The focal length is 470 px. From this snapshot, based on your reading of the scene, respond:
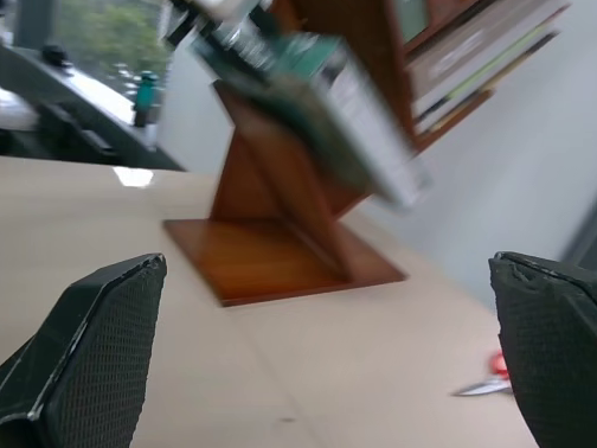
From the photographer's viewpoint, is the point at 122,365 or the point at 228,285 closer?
the point at 122,365

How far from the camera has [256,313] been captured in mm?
437

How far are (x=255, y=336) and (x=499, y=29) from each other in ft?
1.237

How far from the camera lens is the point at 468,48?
0.456 meters

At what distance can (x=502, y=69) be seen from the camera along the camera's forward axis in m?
0.501

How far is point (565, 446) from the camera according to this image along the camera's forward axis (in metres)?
0.075

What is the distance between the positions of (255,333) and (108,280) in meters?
0.343

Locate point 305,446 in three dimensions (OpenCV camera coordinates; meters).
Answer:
(0.004, 0.150, 0.315)

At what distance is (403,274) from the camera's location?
622 mm

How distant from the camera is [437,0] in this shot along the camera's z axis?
0.408 metres

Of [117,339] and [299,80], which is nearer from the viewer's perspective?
[117,339]

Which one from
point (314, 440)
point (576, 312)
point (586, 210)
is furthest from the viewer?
point (586, 210)

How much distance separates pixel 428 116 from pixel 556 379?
1.407ft

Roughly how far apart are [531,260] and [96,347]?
0.078 meters

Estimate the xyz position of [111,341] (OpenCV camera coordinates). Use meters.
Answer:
(-0.030, 0.019, 0.073)

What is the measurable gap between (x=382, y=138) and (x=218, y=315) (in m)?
0.209

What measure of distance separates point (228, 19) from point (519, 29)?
0.323 m

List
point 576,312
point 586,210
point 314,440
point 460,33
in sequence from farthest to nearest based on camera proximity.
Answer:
point 586,210
point 460,33
point 314,440
point 576,312

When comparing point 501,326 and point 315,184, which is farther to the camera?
point 315,184

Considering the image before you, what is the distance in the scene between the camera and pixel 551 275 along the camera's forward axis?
0.082 metres

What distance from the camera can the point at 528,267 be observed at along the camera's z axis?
0.286 ft

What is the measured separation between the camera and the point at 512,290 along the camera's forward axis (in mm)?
92

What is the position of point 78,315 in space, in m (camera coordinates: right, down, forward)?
(-0.033, 0.014, 0.068)
